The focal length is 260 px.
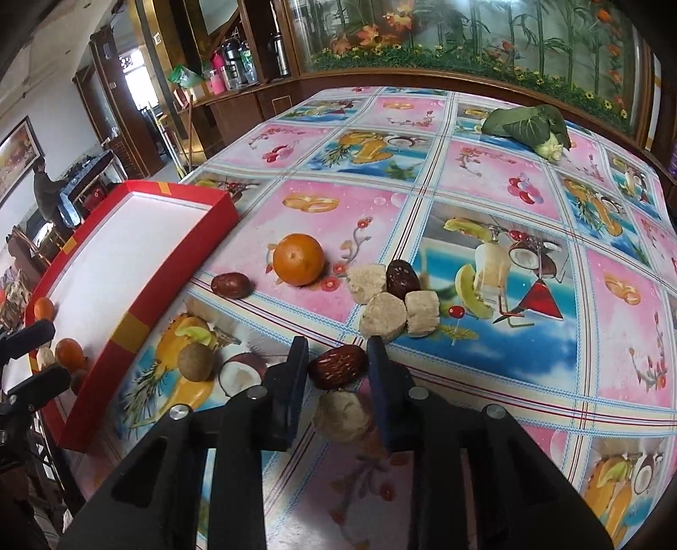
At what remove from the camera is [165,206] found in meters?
0.253

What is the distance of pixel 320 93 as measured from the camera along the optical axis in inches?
18.54

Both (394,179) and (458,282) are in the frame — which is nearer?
(458,282)

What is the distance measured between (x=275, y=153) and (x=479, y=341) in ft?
1.025

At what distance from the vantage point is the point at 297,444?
4.15 inches

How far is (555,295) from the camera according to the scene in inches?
4.99

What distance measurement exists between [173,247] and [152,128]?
3.919 m

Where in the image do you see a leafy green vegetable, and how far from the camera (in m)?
[528,125], 0.228 m

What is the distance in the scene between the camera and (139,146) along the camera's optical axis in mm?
2414

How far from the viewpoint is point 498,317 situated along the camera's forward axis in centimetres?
12.9

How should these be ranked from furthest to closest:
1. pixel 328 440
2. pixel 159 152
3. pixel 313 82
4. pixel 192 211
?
1. pixel 159 152
2. pixel 313 82
3. pixel 192 211
4. pixel 328 440

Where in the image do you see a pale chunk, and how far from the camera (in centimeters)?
(342, 416), 9.8 centimeters

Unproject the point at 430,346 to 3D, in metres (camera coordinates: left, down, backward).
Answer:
(-0.050, 0.035, -0.127)

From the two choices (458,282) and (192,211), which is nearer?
(458,282)

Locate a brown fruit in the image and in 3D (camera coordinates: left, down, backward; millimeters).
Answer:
(195, 361), at (76, 45, -122)

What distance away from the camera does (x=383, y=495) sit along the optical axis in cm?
8.4

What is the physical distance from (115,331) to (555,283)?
0.300 m

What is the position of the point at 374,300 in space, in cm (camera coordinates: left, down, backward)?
(-2.0, 1.1, -13.4)

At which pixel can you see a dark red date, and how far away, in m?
(337, 367), 0.115 m

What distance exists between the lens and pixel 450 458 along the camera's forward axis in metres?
0.049
